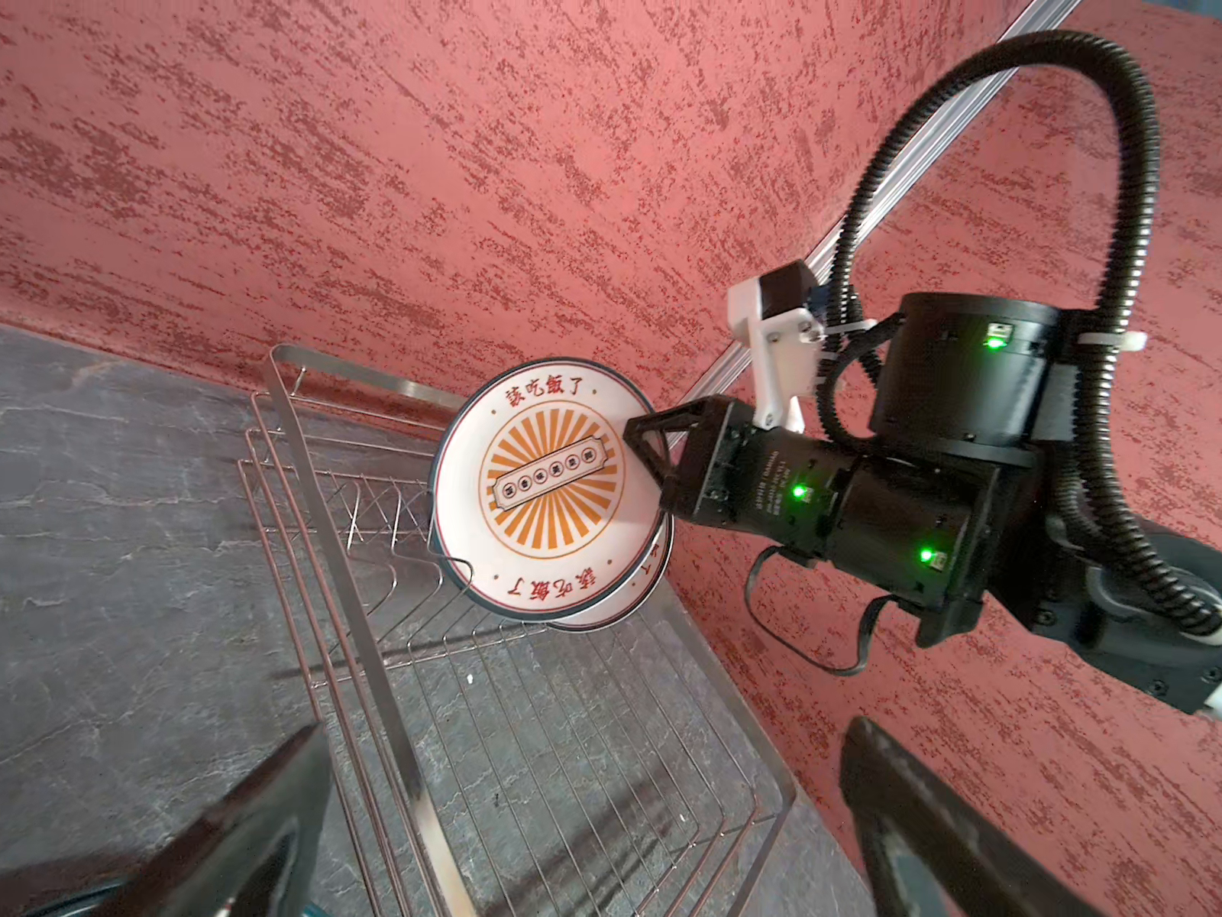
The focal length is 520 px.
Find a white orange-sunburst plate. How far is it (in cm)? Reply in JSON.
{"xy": [548, 513], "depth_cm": 37.1}
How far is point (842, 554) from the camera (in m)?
0.233
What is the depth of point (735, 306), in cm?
30.3
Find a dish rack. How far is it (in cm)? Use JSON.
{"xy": [558, 772], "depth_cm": 40.7}
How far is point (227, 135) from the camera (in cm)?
35.8
